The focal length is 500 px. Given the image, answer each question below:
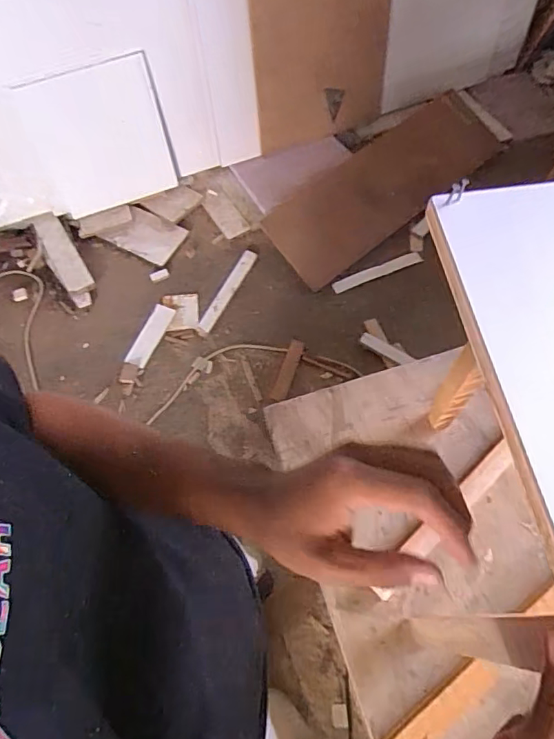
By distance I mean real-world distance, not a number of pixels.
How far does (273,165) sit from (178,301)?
681mm

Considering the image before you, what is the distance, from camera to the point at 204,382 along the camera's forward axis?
1.631 meters

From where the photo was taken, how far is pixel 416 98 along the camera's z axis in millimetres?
1946

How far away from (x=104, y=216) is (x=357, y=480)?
1815 mm

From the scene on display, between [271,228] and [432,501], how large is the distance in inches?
64.66

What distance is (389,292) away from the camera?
1740 mm

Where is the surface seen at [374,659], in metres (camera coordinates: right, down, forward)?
(0.122, 0.362, 0.669)

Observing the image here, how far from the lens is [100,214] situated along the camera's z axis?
1855mm

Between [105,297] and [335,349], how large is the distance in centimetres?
83.8

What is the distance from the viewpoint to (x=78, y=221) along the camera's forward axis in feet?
6.008

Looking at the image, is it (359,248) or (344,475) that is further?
(359,248)

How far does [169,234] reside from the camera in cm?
182.6

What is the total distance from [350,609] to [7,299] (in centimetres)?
161.5

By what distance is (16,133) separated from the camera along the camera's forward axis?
1.688m

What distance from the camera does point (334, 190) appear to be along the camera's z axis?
1922 millimetres

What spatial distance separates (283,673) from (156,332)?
104.7 centimetres

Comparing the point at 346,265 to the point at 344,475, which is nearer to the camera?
the point at 344,475

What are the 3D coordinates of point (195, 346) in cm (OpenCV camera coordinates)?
(-27.5, -8.0, 167.2)

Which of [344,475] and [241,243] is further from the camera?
[241,243]

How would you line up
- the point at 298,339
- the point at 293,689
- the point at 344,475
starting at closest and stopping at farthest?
the point at 344,475 < the point at 293,689 < the point at 298,339

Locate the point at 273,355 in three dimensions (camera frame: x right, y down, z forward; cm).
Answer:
(-1.0, -4.9, 165.0)

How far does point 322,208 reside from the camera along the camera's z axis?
1.874 metres

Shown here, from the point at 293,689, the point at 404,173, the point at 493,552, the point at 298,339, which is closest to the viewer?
the point at 493,552
